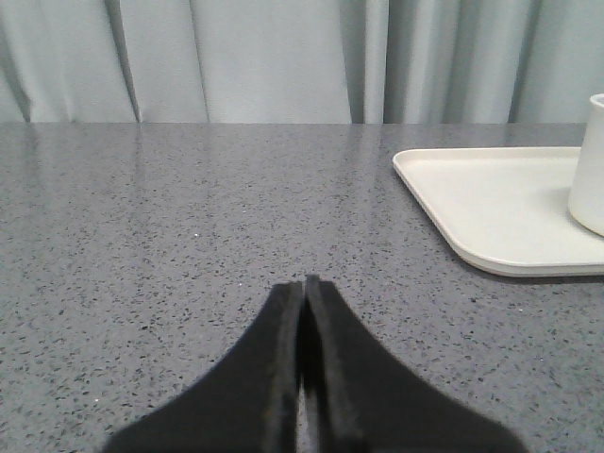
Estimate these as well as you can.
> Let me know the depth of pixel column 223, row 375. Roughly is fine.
approximately 0.07 metres
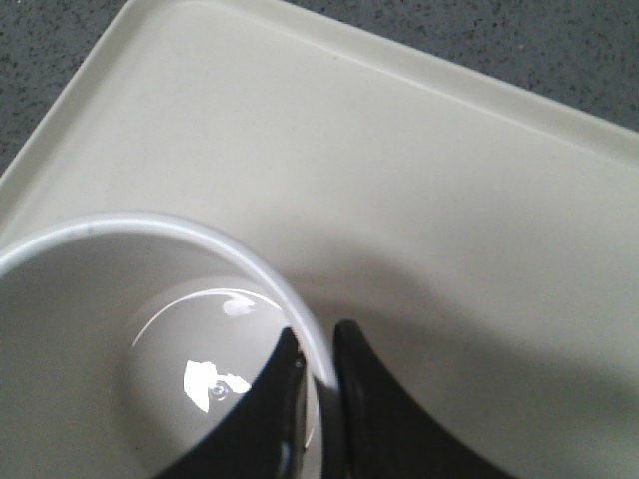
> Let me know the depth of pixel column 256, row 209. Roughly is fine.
approximately 0.22 metres
